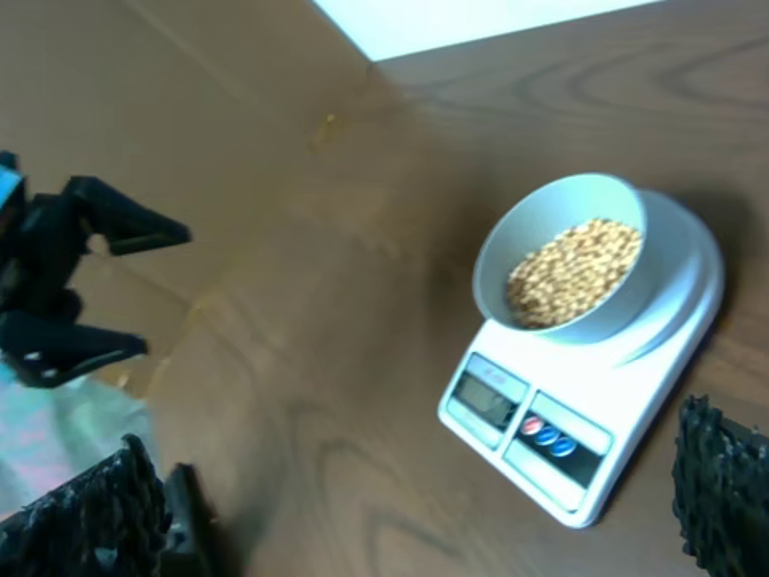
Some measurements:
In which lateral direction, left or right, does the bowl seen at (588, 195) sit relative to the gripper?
Right
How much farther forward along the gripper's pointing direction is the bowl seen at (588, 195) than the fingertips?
28.1 centimeters
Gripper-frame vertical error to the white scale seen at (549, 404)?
Down 14.9 centimeters
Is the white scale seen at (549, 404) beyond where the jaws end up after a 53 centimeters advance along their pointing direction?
No
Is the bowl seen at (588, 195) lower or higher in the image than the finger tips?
Higher
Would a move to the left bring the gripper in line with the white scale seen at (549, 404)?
No
